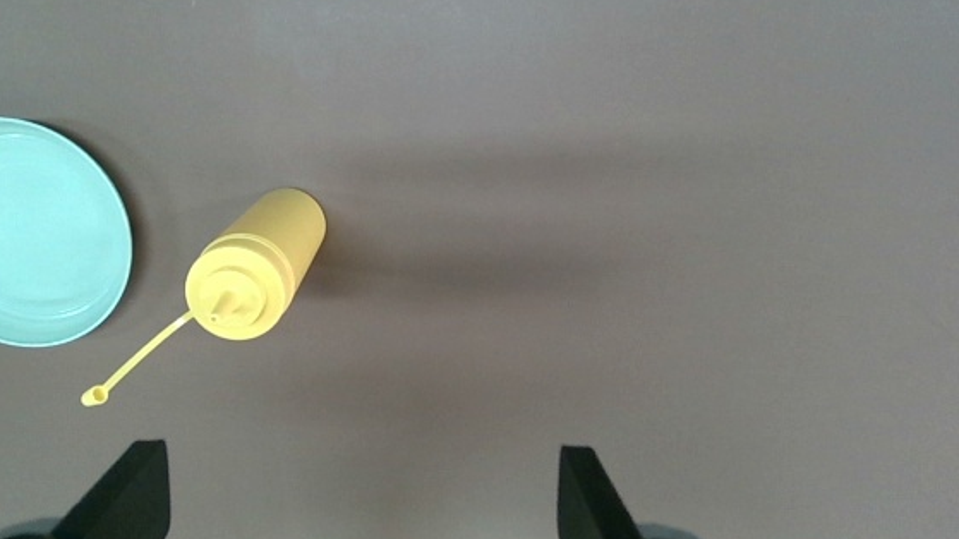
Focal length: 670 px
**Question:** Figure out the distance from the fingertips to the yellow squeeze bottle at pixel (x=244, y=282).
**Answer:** I'd put it at 0.24 m.

